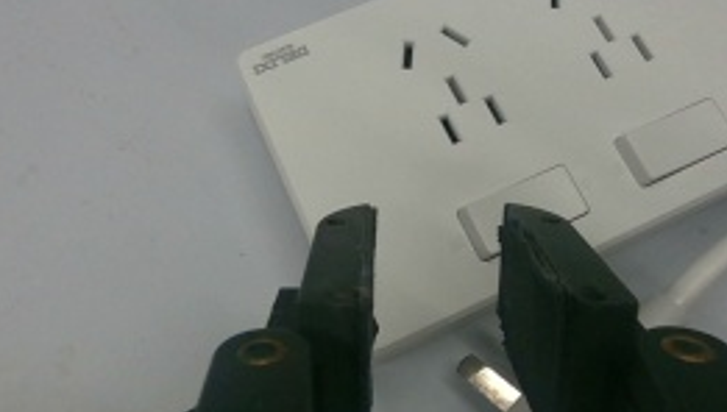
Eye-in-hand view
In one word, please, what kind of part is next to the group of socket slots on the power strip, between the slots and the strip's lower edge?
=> Switch
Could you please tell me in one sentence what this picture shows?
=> The picture shows a white power strip on a pale surface, with two dark gripper fingers in front of it and part of a cable nearby.
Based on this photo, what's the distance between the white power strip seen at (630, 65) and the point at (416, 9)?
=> about 6 centimeters
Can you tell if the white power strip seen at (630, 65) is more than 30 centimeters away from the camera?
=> no
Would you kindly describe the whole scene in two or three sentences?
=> A white power strip with slotted sockets and rectangular switches lies at an angle on a plain, pale grey surface. Two dark gripper fingers reach in from the bottom of the view. A white cable and a metal-tipped connector can be seen near the lower right.
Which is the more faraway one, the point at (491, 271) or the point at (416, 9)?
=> the point at (416, 9)
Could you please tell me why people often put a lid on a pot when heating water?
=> A lid keeps heat and steam in, so the water boils faster and less energy is used.
